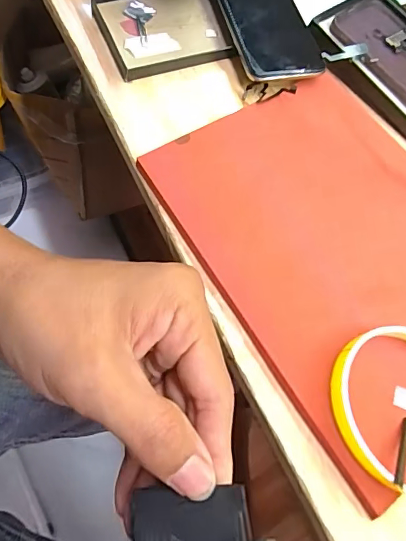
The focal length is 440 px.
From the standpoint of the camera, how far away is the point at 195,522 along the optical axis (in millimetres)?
188

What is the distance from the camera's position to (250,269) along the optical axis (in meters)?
0.304

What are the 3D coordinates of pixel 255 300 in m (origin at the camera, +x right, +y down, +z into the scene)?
(0.032, 0.014, 0.300)

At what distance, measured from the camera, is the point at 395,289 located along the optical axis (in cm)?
31.4

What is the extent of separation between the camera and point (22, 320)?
171mm

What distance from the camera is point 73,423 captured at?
406 millimetres

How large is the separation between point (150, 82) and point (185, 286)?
0.743 ft

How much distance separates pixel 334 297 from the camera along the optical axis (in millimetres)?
305

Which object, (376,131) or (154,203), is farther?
(376,131)

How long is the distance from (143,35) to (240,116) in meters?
0.119

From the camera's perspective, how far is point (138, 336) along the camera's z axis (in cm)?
18.2

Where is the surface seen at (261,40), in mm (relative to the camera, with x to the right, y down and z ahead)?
(51, -196, 339)

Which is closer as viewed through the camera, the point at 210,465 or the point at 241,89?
the point at 210,465

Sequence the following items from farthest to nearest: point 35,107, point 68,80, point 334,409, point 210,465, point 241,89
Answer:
point 68,80, point 35,107, point 241,89, point 334,409, point 210,465

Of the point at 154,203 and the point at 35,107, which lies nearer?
the point at 154,203

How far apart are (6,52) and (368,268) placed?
834 millimetres

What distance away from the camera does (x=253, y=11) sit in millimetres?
346

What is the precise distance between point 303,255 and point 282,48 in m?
0.175

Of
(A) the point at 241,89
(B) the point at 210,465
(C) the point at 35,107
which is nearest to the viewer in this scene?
(B) the point at 210,465

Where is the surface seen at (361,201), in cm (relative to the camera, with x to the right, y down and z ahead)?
(11.5, -5.5, 33.2)

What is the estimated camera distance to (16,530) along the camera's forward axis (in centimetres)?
44.9

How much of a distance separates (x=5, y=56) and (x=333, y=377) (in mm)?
854

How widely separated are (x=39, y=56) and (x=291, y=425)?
0.815m
